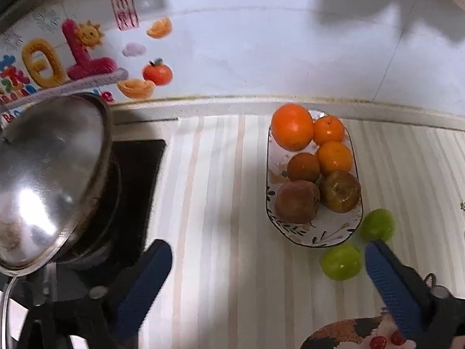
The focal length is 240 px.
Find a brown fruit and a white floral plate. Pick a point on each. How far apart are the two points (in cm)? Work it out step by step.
Brown fruit: at (297, 201), depth ≈ 33.3 cm
White floral plate: at (332, 228), depth ≈ 36.3 cm
Gap across the image ≈ 7.6 cm
Depth gap = 36.3 - 33.3 = 3.0 cm
Total distance = √(gap across the image² + depth gap²) = √(7.6² + 3.0²) = 8.2 cm
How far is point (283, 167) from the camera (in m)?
0.42
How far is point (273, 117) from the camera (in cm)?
41.0
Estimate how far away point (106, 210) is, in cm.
29.5
